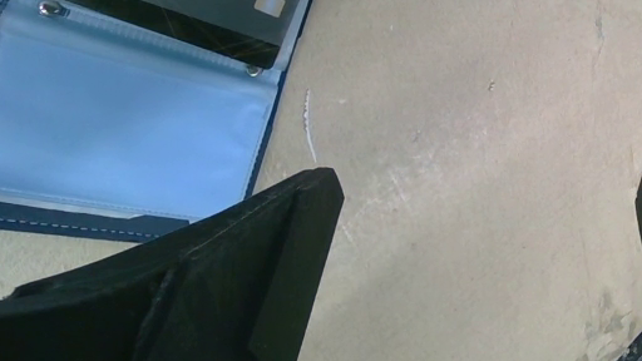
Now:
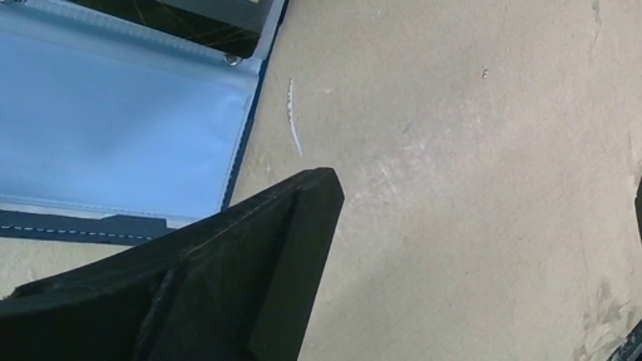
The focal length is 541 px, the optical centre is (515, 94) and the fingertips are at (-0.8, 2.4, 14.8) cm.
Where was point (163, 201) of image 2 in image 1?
[186, 202]
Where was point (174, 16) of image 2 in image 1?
[202, 30]
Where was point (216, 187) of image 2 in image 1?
[236, 191]
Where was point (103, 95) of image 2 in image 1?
[134, 103]
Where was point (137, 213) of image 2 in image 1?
[162, 214]
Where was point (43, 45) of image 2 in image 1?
[82, 56]
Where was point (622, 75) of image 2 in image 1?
[624, 89]
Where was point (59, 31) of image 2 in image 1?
[97, 43]
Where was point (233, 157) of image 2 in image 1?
[253, 163]
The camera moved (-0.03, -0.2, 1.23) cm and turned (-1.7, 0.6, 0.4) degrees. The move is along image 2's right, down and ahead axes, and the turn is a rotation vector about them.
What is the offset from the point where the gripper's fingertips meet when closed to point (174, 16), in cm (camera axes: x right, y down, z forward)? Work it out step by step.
Match in image 1: (202, 30)
Lens distortion: small
Corrected for the turn = (202, 30) rotated by (1.7, -0.6, -0.4) degrees = (193, 15)
Disparity in x = 193 − 174 = 19 px
Pixels from centre = 193 − 515 = -322 px
Depth = (focal length × move right − pixels from centre × move ahead) / disparity = (541 × (-0.03) − (-322) × 1.23) / 19 = (-16.23 − (-396.06)) / 19 = 379.83 / 19 = 20.0 cm
Right of the camera = (x − centre x) × depth / focal length = (174 − 515) × 20.0 / 541 = -12.6 cm
Down from the camera = (y − centre y) × depth / focal length = (16 − 94) × 20.0 / 541 = -2.9 cm
Offset = (right, down, depth) − fingertips = (-12.6, -2.9, 20.0) − (-0.8, 2.4, 14.8) = (-11.8, -5.3, 5.2) cm
Would closing now pinch that exact spot? no
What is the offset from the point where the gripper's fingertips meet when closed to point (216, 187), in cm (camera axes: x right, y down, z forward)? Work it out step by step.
Match in image 1: (236, 191)
Lens distortion: small
Corrected for the turn = (236, 191) rotated by (1.7, -0.6, -0.4) degrees = (231, 177)
Disparity in x = 231 − 216 = 15 px
Pixels from centre = 231 − 515 = -284 px
Depth = (focal length × move right − pixels from centre × move ahead) / disparity = (541 × (-0.03) − (-284) × 1.23) / 15 = (-16.23 − (-349.32)) / 15 = 333.09 / 15 = 22.2 cm
Right of the camera = (x − centre x) × depth / focal length = (216 − 515) × 22.2 / 541 = -12.3 cm
Down from the camera = (y − centre y) × depth / focal length = (187 − 94) × 22.2 / 541 = 3.8 cm
Offset = (right, down, depth) − fingertips = (-12.3, 3.8, 22.2) − (-0.8, 2.4, 14.8) = (-11.5, 1.4, 7.4) cm
Would closing now pinch that exact spot? no
